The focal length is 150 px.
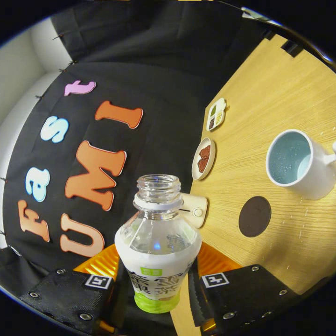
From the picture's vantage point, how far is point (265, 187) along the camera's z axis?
0.27 m

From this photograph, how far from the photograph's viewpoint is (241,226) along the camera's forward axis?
29.0 centimetres

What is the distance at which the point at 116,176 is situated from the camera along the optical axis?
2.425 ft

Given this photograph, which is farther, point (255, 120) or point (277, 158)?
point (255, 120)

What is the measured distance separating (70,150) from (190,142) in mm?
686

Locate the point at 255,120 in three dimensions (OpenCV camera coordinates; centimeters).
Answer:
(24.7, -15.3, 36.4)

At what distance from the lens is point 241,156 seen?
1.321ft

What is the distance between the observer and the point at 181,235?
3.51 inches

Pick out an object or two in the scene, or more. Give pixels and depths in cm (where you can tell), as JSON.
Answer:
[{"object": "dark coaster", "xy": [255, 216], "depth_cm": 26.2}, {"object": "table", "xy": [289, 93]}, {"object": "bottle", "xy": [157, 242], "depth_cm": 8.2}, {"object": "cup", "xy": [301, 163]}]

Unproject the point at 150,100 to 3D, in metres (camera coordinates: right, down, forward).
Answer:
(-0.102, -0.483, 0.864)

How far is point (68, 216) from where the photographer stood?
66.4 centimetres

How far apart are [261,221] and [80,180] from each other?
79.9cm

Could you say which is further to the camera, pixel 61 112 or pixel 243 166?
pixel 61 112

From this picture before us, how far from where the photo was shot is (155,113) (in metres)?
0.84

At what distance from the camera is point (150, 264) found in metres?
0.07

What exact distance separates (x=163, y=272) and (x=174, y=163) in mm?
718

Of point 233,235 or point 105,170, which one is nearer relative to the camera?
point 233,235

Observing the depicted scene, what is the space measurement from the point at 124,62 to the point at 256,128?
1191 mm
